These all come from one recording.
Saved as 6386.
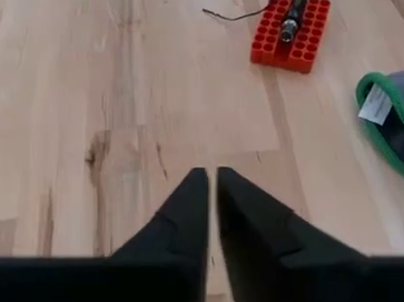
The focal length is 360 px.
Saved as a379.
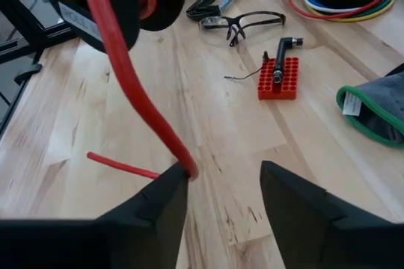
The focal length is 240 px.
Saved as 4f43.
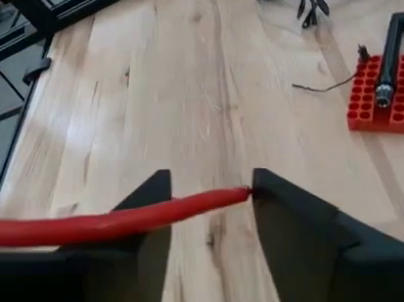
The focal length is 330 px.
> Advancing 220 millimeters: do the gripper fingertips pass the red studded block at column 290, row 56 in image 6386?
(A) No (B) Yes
(B) Yes
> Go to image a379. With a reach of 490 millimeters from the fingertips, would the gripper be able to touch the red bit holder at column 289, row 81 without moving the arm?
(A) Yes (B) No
(A) Yes
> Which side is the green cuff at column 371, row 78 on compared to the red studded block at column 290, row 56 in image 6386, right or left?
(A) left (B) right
(B) right
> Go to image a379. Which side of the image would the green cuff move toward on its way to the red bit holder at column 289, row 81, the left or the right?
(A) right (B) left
(B) left
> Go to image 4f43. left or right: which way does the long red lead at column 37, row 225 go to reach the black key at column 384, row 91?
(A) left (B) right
(B) right
